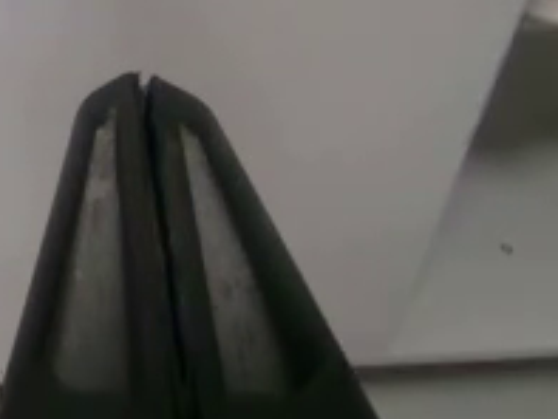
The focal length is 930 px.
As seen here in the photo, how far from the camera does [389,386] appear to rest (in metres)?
0.738

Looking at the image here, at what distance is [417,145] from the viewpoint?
0.461m

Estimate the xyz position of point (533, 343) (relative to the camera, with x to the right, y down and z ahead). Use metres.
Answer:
(0.153, 0.083, 0.637)

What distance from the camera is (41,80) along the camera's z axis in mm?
370

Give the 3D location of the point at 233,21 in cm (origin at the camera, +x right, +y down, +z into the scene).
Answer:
(-1.9, -7.6, 37.7)

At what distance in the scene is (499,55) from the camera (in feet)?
1.411

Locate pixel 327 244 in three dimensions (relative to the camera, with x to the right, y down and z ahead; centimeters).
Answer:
(2.2, 1.8, 49.9)

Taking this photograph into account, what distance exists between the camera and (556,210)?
0.719 m

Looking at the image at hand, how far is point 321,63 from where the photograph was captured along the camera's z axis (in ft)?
1.335

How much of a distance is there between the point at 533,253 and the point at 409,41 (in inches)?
12.46

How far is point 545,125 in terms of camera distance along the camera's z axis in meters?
0.779

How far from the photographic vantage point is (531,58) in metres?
0.814

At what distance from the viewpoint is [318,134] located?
43.9 centimetres
